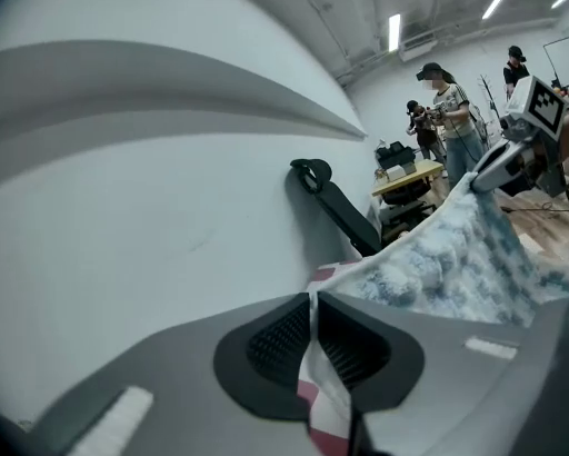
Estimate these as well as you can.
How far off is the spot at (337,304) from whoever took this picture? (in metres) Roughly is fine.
0.09 metres
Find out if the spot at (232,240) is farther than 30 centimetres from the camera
Yes
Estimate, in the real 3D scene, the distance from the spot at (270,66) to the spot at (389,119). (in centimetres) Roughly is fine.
425 centimetres
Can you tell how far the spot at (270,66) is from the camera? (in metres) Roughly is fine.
0.55 metres
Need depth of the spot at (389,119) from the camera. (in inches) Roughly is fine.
125 inches
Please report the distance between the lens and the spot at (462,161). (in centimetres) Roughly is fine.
102 centimetres
